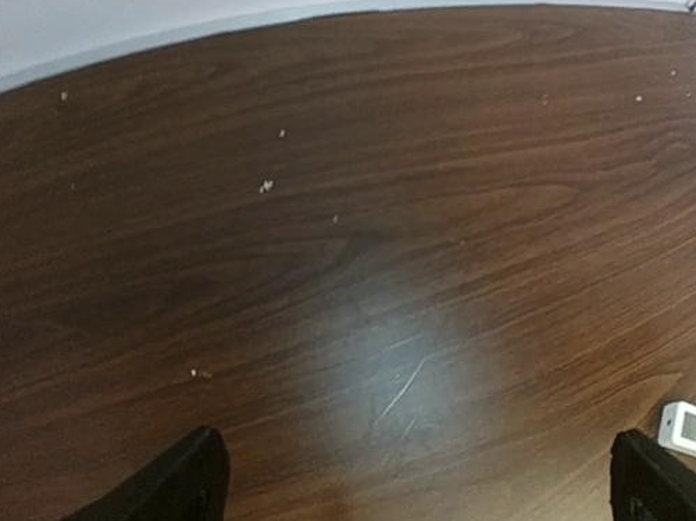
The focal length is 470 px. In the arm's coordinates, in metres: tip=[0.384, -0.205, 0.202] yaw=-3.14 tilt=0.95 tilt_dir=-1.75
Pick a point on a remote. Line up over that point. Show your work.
Remote: at (693, 431)
Spot straight below the gripper: (342, 455)
Gap right in the image: about 0.267 m
Gap up in the image: about 0.001 m
Image right, in the arm's axes = (cos(yaw), sin(yaw)) = (cos(-3.14), sin(-3.14)) = (-1.000, -0.002)
Image up, in the arm's axes = (-sin(yaw), cos(yaw)) = (0.002, -1.000)
Move = gap right * image right + gap up * image up = 0.267 * (-1.000, -0.002) + 0.001 * (0.002, -1.000) = (-0.267, -0.002) m
Goal = tip + move = (0.384, -0.205) + (-0.267, -0.002) = (0.117, -0.207) m
Distance to move = sqrt((-0.267)^2 + (-0.002)^2) = 0.267 m
Already lined up (within 0.02 m)? 0.267 >= 0.02, so no
